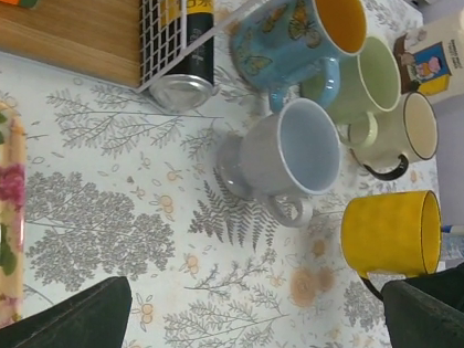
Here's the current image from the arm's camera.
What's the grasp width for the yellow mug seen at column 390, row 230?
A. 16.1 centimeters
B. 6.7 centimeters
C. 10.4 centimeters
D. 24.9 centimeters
C. 10.4 centimeters
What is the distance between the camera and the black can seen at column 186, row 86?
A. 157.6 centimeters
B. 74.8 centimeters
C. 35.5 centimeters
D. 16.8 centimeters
C. 35.5 centimeters
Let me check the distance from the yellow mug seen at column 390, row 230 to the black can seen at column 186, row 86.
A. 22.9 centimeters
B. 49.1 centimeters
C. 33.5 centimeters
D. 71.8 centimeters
A. 22.9 centimeters
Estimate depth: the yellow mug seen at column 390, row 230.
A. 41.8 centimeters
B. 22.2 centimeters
A. 41.8 centimeters
